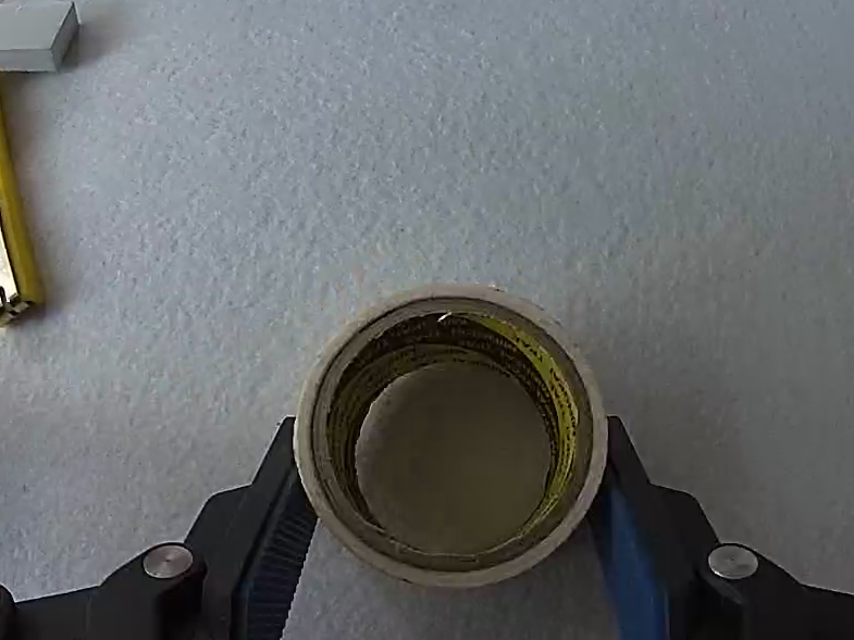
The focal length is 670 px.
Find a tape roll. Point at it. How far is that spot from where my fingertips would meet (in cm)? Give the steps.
Where the fingertips would meet: at (458, 446), depth ≈ 12.9 cm
Tape roll: at (484, 330), depth ≈ 11.0 cm
Ahead = object depth - fingertip depth = 11.0 - 12.9 = -1.9 cm
Right of the fingertips ≈ 0.4 cm
Down from the fingertips ≈ -2.5 cm
Straight-line distance = sqrt(ahead^2 + right^2 + down^2) = sqrt((-1.9)^2 + 0.4^2 + (-2.5)^2) = 3.2 cm
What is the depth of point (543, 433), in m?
0.12
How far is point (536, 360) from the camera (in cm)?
10.8
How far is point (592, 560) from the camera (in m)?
0.12
